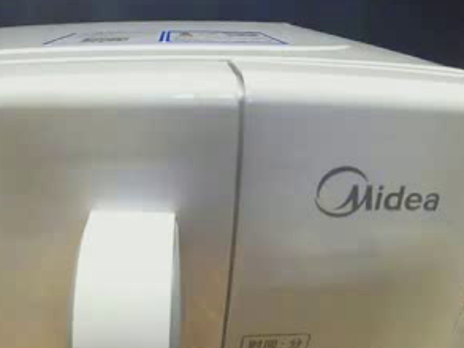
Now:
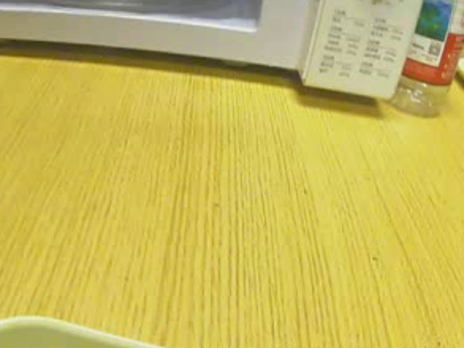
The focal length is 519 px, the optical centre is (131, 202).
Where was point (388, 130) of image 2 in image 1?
out of view
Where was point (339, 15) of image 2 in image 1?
out of view
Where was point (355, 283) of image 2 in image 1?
out of view
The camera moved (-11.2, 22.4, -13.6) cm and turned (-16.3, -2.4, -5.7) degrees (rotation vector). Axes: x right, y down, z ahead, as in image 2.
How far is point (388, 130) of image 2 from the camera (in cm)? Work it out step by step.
Match in image 1: out of view, so can't triangulate
Estimated depth ≈ 36.2 cm
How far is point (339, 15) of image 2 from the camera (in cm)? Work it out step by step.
Match in image 1: out of view, so can't triangulate
Estimated depth ≈ 32.6 cm
